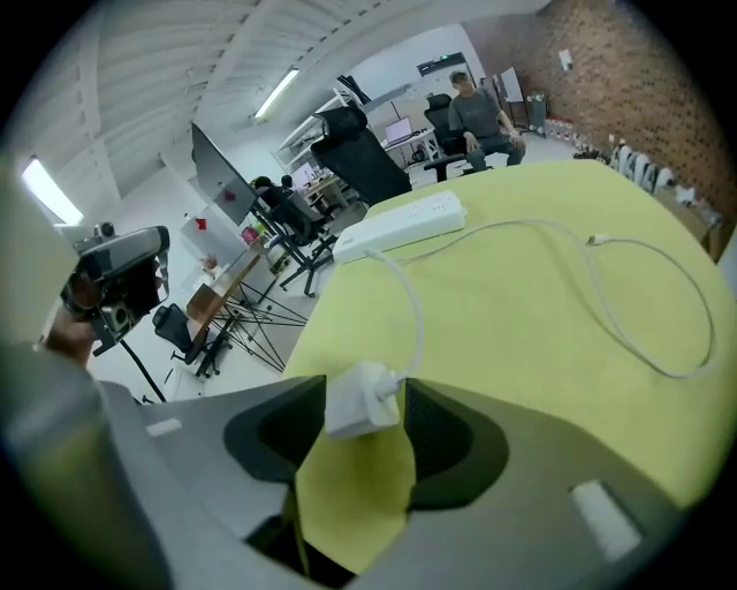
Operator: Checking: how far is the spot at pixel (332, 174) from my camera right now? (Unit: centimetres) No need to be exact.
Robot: 227
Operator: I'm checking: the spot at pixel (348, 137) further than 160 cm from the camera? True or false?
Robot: false
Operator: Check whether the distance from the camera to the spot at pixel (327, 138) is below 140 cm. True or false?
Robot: true
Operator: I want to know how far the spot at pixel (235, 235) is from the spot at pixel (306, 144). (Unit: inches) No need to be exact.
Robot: 110
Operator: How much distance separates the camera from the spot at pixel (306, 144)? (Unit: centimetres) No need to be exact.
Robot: 317
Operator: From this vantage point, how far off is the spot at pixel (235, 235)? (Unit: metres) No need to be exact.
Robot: 2.21
